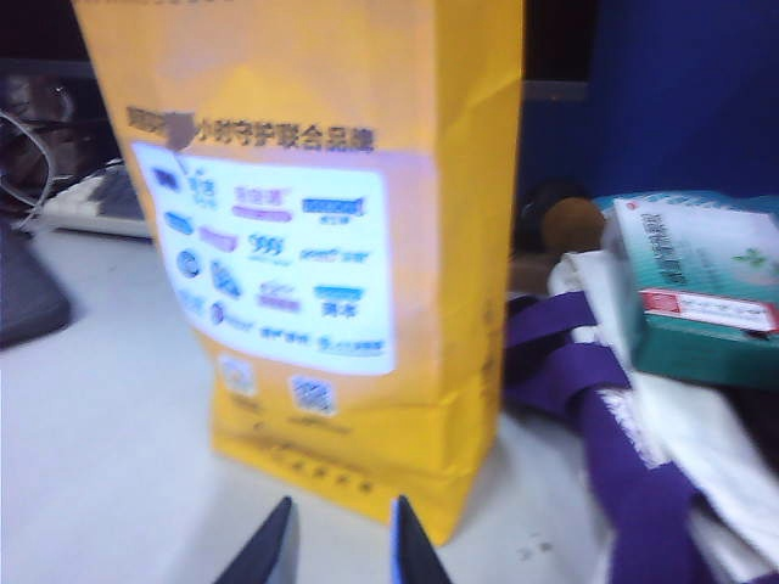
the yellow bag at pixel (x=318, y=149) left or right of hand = Left
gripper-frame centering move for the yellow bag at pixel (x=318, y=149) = 0.019 m to the left / 0.026 m up
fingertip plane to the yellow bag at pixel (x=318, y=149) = 0.118 m
